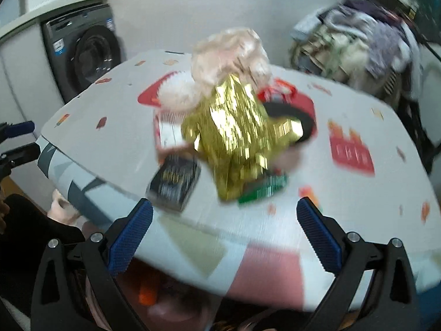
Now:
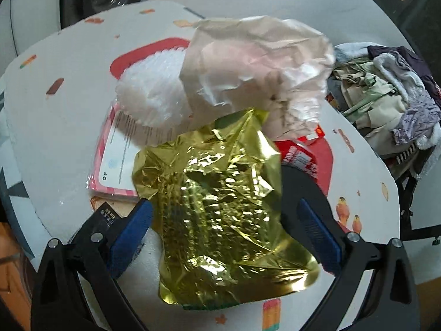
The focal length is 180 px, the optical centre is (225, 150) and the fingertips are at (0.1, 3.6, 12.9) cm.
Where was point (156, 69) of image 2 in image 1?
[177, 81]
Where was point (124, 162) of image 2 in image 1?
[174, 133]
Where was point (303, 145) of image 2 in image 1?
[275, 91]
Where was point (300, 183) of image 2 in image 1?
[281, 109]
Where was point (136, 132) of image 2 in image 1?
[175, 120]
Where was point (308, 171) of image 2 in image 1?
[285, 103]
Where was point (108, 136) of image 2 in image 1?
[159, 126]
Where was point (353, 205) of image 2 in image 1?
[344, 123]
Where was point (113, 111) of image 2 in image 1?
[156, 116]
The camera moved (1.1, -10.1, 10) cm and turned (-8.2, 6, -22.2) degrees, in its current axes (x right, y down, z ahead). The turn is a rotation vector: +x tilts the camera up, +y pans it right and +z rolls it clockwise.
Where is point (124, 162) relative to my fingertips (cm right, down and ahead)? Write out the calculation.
In image 1: (174, 133)
Lens distortion: large, but it mostly cancels out here
With the camera's turn undone = (174, 133) rotated by (8.2, -6, 22.2) degrees = (168, 83)
Disparity in y = 83 − 162 = -79 px
Pixels from centre = 83 − 150 = -67 px
Depth = (focal length × move down − pixels from centre × move ahead) ÷ disparity = (180 × (-10.1) − (-67) × 10) ÷ (-79) = (-1818 − (-670)) ÷ (-79) = -1148 ÷ (-79) = 14.5 cm
Right of the camera ≈ -9.2 cm
Down from the camera ≈ 1.1 cm
Offset = (right, down, depth) − fingertips = (-9.2, 1.1, 14.5) − (0.1, 3.6, 12.9) = (-9.3, -2.5, 1.6) cm
If I closed now, would that point be between the fingertips? no
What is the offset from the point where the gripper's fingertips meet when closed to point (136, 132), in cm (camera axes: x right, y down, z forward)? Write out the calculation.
In image 1: (175, 120)
Lens distortion: small
With the camera's turn undone = (175, 120) rotated by (8.2, -6, 22.2) degrees = (173, 70)
Disparity in y = 70 − 132 = -62 px
Pixels from centre = 70 − 150 = -80 px
Depth = (focal length × move down − pixels from centre × move ahead) ÷ disparity = (180 × (-10.1) − (-80) × 10) ÷ (-62) = (-1818 − (-800)) ÷ (-62) = -1018 ÷ (-62) = 16.4 cm
Right of the camera ≈ -8.9 cm
Down from the camera ≈ -1.8 cm
Offset = (right, down, depth) − fingertips = (-8.9, -1.8, 16.4) − (0.1, 3.6, 12.9) = (-9.0, -5.4, 3.5) cm
If I closed now, would that point be between the fingertips? no
